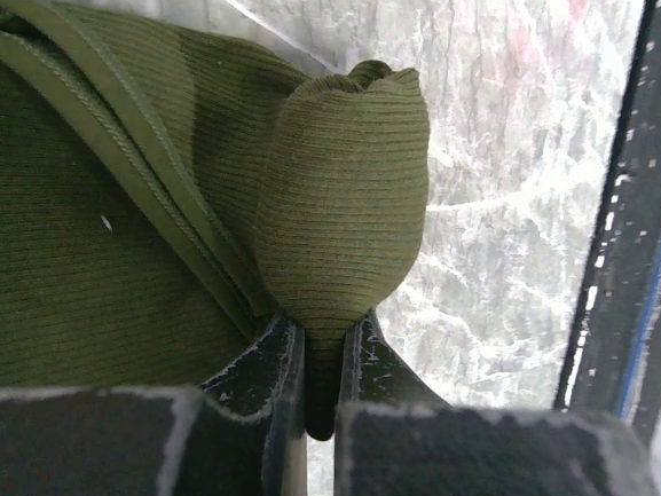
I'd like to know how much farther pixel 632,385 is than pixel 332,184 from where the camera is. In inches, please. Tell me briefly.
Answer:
From the viewpoint, pixel 632,385 is farther than pixel 332,184 by approximately 7.4 inches.
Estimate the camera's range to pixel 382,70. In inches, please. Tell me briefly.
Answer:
The z-distance from the camera to pixel 382,70 is 5.1 inches.
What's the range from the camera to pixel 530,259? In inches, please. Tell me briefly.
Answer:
The estimated depth of pixel 530,259 from the camera is 8.6 inches.
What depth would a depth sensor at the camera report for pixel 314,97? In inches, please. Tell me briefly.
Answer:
Relative to the camera, pixel 314,97 sits at a depth of 4.2 inches.
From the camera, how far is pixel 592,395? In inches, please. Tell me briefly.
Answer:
The distance from the camera to pixel 592,395 is 10.9 inches.
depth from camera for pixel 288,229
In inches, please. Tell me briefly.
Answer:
Pixel 288,229 is at a depth of 4.3 inches.
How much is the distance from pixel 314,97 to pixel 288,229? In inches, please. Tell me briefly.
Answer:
The distance from pixel 314,97 to pixel 288,229 is 1.1 inches.
